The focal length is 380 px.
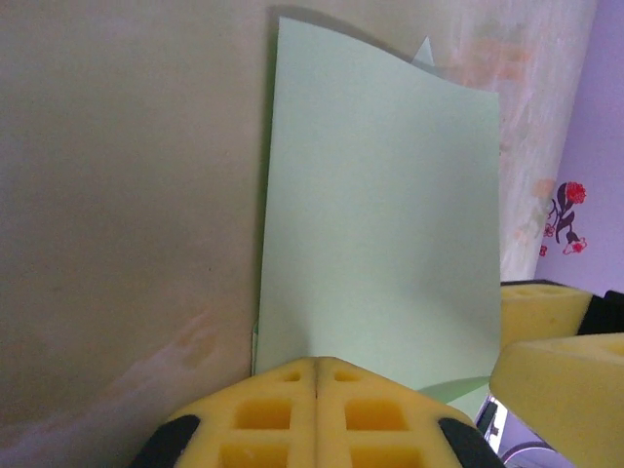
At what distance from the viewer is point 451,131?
0.121 meters

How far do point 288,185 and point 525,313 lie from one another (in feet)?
0.366

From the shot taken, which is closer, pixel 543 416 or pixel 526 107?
pixel 543 416

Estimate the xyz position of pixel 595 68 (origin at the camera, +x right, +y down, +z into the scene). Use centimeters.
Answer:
(35.5, -20.7, 47.6)

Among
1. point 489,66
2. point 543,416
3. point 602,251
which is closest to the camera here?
point 543,416

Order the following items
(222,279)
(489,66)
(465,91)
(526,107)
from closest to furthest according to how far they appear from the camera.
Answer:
(222,279) → (465,91) → (489,66) → (526,107)

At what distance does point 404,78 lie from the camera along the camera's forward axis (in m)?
0.102

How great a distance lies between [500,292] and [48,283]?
0.457 ft

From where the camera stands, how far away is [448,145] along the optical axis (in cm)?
12.1

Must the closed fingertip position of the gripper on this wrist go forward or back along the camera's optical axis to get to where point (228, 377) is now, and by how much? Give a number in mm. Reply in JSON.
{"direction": "back", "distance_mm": 18}

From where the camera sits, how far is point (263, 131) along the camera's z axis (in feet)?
0.228

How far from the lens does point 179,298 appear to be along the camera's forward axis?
6.3 centimetres

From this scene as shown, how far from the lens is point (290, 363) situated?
0.281 feet

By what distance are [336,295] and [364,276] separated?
0.011 meters

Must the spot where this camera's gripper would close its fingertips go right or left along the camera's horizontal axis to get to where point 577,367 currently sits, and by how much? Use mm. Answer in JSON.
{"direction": "right", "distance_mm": 61}

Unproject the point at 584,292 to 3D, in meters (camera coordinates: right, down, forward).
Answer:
(0.105, 0.023, 0.146)

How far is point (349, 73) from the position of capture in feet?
0.278

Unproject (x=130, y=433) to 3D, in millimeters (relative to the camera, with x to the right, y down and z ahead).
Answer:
(-29, 32, 61)

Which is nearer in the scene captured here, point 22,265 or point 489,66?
point 22,265

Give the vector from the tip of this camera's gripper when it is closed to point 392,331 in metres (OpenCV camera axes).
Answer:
(0.023, -0.001, 0.019)

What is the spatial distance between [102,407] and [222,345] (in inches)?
0.89

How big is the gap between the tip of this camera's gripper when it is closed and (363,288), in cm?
2.1

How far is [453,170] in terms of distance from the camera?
12.4 cm

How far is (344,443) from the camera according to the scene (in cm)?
5.7

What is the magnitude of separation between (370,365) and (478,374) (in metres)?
0.054

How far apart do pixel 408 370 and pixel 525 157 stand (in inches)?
8.77

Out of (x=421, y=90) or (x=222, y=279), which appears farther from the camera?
(x=421, y=90)
